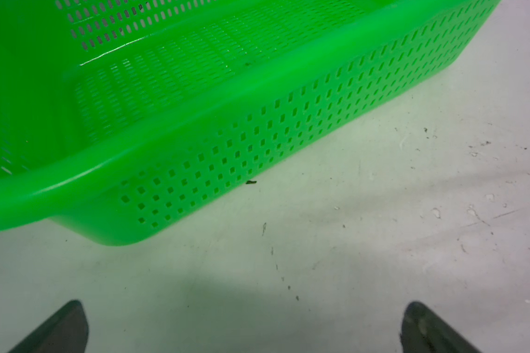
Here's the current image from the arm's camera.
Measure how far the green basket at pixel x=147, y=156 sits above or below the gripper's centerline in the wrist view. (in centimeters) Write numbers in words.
Up: four centimetres.
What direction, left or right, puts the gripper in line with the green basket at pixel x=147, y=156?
Left.
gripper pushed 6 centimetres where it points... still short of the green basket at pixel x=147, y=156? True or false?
False.
